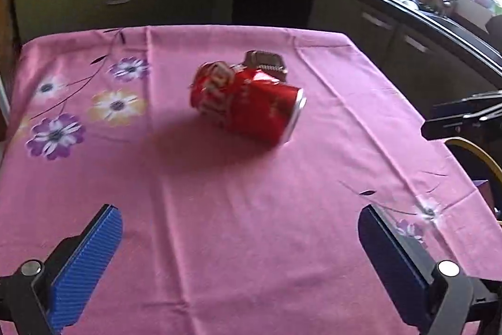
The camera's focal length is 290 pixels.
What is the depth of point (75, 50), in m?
0.403
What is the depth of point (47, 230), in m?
0.196
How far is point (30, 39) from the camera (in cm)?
133.3
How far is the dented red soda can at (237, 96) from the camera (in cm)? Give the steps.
Actual span ≈ 11.3 cm
Edge pixels: (194, 77), (296, 123)
Span in the image = √((296 − 194)² + (123 − 77)²) = 112 px
Depth = focal length × actual span ÷ span in the image = 290 × 11.3 ÷ 112 = 29.3 cm
